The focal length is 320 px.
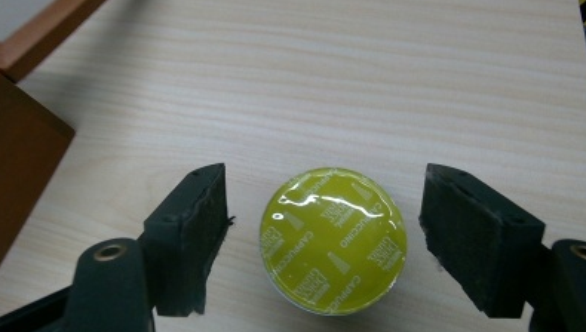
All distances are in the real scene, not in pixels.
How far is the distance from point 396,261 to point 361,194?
1.00 inches

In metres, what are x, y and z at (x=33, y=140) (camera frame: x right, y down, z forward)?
(-0.132, -0.013, 0.164)

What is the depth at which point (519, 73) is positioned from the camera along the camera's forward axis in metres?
0.180

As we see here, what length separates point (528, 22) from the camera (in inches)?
7.67

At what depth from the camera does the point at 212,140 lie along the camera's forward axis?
0.180 meters

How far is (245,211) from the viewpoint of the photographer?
6.31 inches

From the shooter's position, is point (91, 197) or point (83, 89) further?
point (83, 89)

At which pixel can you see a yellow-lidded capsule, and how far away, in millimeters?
[334,237], 113 millimeters

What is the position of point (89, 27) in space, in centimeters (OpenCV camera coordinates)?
(-14.4, -9.8, 22.7)

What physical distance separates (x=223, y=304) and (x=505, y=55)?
204 mm

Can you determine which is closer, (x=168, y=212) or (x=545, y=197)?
(x=168, y=212)

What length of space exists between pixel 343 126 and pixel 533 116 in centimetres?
10.0

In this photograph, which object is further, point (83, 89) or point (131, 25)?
point (131, 25)

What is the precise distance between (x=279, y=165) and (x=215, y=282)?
64 millimetres

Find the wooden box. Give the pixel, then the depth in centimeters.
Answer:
(12, 163), 15.6 centimeters

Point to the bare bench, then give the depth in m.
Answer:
(353, 74), 0.189 m

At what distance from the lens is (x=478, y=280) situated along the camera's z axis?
2.75 inches

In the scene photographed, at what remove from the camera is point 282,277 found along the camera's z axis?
0.366 feet

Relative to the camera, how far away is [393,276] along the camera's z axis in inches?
4.36

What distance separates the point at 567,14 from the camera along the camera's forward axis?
196 millimetres
